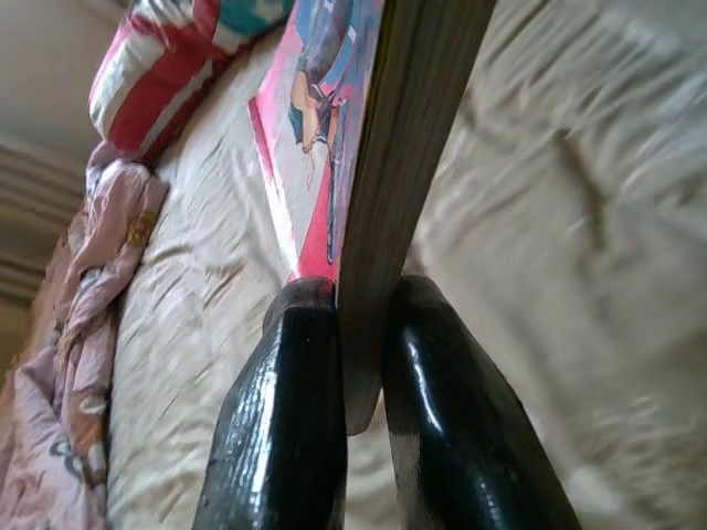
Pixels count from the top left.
Question: Estimate the distance between the camera and the surface at (689, 366). Use mm.
Answer: 192

Question: Please tell me the depth of the book seen at (331, 133) as seen from the camera. Use mm.
Answer: 120

Question: the surface at (320, 96) further than 80 mm from cam
(yes/no)
Answer: yes

Question: The surface at (188, 505): less than 700 mm from camera? (yes/no)
Answer: yes

